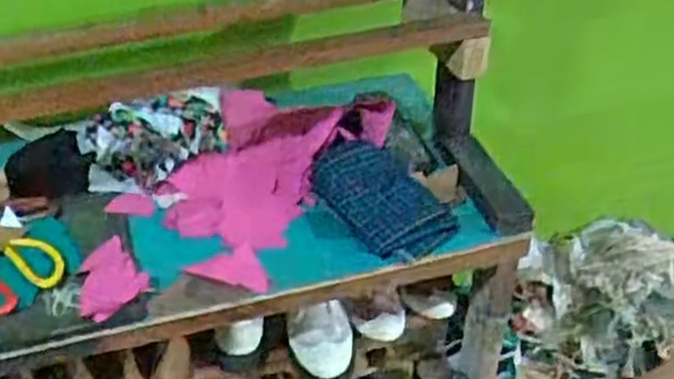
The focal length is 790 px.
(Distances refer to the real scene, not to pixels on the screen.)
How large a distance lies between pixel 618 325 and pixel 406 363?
527 millimetres

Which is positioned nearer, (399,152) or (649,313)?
(399,152)

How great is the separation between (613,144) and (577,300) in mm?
412

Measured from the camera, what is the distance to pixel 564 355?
1.714 metres

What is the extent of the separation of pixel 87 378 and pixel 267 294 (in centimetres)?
31.0

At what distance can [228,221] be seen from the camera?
42.50 inches

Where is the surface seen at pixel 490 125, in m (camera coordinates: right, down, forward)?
(0.317, -0.134, 1.681)

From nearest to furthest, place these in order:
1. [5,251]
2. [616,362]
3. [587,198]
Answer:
[5,251]
[616,362]
[587,198]

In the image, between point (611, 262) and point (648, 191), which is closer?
point (611, 262)

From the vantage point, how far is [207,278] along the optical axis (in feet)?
3.286

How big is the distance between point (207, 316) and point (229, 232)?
0.427ft

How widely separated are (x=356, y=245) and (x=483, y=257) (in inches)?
6.84

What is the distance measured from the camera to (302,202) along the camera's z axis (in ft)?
3.624

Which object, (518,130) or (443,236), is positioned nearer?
(443,236)

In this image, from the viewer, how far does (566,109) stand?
181.4 cm

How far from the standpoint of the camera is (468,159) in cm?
119.9

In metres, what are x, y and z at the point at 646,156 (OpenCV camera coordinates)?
(0.752, -0.082, 2.007)

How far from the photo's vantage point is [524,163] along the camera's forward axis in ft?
5.880

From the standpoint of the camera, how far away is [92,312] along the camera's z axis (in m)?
0.931

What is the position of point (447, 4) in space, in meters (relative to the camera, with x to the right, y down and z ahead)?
(0.142, -0.240, 1.039)

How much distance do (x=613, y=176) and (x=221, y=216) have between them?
1215mm

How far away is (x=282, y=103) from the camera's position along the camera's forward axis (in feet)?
4.265

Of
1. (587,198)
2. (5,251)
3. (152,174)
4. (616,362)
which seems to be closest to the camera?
(5,251)
